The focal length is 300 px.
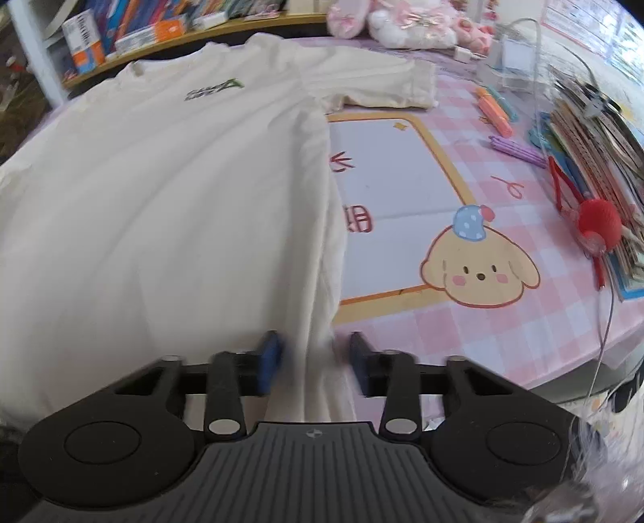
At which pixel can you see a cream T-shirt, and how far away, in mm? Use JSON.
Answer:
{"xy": [169, 201], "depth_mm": 223}

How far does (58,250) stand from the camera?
0.668 ft

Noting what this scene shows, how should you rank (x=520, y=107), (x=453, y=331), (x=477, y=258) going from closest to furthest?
(x=453, y=331) → (x=477, y=258) → (x=520, y=107)

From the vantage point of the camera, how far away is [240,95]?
30.9 centimetres

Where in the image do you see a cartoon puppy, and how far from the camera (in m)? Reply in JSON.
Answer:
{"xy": [478, 273], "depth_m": 0.189}

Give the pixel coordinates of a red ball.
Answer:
[599,221]

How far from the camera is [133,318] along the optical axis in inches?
6.81

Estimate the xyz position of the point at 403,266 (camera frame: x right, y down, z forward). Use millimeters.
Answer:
(60, -1, 193)

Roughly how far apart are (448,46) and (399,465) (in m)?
0.591

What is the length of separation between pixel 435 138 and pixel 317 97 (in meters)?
0.139

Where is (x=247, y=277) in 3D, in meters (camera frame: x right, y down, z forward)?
(-0.041, 0.006, 0.186)

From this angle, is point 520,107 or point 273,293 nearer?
point 273,293

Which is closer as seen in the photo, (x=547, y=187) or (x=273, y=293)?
(x=273, y=293)

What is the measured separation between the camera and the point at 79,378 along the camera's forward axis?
15.1 cm

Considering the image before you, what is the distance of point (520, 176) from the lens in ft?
0.786

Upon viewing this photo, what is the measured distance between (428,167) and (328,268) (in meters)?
0.139

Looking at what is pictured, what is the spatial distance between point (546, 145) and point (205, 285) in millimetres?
402

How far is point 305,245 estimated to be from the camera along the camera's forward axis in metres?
0.194

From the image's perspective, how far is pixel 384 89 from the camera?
30.8 centimetres

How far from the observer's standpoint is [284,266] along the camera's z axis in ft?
0.619

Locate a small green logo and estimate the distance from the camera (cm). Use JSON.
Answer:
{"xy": [215, 89], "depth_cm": 31.9}
